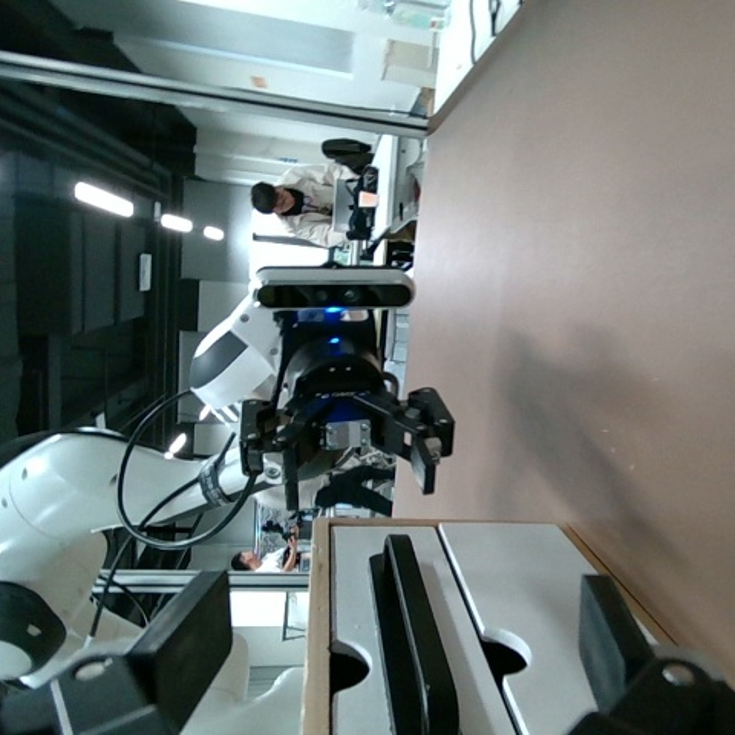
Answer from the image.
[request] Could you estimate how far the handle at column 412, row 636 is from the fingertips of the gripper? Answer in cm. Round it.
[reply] About 11 centimetres
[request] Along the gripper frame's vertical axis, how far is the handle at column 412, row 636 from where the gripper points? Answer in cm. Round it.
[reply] Down 7 centimetres
